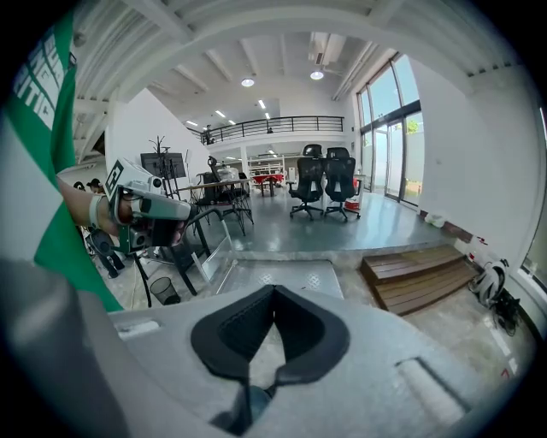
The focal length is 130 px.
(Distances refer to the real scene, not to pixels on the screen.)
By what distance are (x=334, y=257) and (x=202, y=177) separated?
4.256m

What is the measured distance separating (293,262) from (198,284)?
1.142 m

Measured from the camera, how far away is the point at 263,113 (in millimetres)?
5734

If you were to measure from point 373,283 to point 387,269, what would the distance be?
8.32 inches

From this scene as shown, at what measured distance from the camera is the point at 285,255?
1.365m

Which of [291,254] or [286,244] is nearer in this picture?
[291,254]

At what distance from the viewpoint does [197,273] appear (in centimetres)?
149.0

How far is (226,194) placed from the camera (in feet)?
7.577

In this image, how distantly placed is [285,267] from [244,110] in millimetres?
7998

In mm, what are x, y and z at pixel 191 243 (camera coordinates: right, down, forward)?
(-1145, 315, 1631)

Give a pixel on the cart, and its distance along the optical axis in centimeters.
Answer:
[279,275], 118.0 centimeters

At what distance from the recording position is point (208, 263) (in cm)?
87.9

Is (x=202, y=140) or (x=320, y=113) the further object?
(x=202, y=140)

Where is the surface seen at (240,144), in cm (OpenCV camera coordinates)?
(-171.3, -401.1, 606.7)

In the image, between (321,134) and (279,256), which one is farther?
(321,134)

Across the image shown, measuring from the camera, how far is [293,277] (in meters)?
1.143

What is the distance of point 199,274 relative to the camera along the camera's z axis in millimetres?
1478

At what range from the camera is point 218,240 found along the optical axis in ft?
5.570
